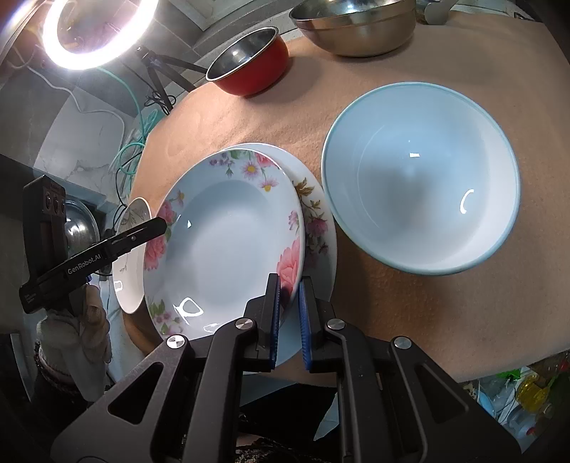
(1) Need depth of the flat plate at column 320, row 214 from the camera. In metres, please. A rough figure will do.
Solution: 0.14
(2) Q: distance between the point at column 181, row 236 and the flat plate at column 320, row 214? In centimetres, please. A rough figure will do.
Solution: 15
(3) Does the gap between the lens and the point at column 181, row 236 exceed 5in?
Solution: yes
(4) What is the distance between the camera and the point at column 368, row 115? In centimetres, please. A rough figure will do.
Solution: 11
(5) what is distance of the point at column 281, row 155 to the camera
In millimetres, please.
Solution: 165
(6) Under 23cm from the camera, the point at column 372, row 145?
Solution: yes
